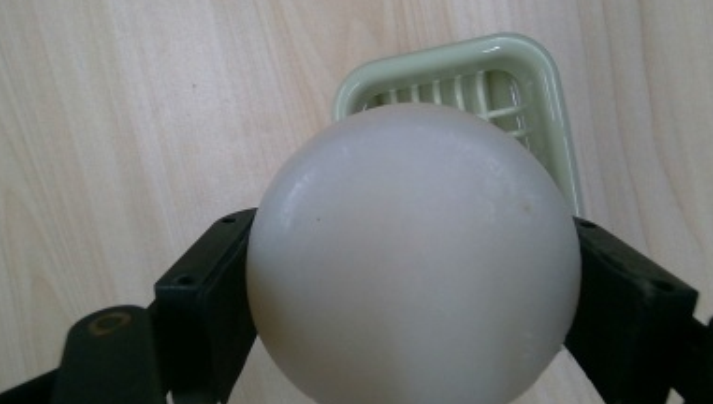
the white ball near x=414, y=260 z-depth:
6.9 centimetres.
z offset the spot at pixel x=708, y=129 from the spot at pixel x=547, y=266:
10.4 centimetres.
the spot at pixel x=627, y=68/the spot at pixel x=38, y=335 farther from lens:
The spot at pixel x=38, y=335.
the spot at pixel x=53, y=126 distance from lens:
19.4 centimetres.
